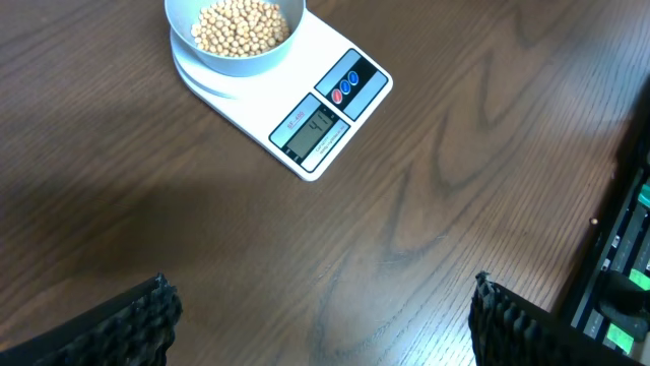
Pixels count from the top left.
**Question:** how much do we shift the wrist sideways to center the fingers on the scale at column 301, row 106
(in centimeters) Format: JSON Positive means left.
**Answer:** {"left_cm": 2.7}

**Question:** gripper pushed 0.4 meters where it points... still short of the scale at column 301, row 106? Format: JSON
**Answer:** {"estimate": false}

